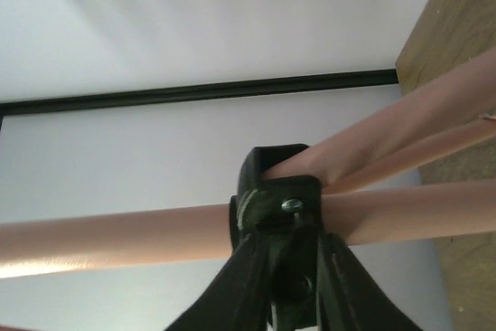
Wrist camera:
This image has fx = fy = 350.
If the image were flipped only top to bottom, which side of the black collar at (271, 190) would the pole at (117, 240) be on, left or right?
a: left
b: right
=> a
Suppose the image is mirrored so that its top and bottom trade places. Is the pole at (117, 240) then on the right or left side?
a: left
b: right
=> a
